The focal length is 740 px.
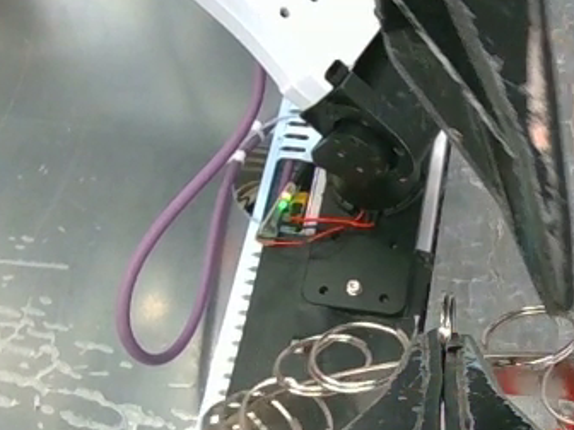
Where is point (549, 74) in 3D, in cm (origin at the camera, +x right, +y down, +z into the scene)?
(4.6, -2.5, 12.5)

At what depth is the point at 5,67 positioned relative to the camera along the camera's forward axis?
0.63m

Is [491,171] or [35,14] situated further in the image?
[35,14]

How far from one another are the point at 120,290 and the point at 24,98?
0.19m

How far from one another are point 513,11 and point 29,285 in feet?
1.55

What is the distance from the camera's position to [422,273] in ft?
1.62

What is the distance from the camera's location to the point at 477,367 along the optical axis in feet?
0.39

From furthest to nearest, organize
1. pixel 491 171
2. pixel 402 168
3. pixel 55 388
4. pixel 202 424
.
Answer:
pixel 55 388
pixel 202 424
pixel 402 168
pixel 491 171

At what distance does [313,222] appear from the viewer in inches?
20.25

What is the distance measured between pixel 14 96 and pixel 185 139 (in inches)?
5.38

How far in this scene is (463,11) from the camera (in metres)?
0.12

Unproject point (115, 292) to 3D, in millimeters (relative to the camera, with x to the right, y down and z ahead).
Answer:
(-110, 53, 525)

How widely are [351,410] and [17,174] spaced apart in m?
0.30

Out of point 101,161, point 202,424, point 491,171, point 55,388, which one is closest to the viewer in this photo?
point 491,171

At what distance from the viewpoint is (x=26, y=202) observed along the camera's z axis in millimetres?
569

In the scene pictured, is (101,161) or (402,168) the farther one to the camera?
(101,161)

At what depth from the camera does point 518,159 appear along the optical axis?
0.442ft

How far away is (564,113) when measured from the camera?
1.756 ft

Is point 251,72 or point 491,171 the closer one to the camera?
point 491,171

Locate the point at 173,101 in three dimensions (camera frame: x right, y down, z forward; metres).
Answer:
(-0.080, -0.084, 0.592)

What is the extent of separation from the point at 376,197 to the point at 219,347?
0.463ft

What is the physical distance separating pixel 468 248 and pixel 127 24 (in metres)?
0.33

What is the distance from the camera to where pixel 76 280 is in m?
0.53
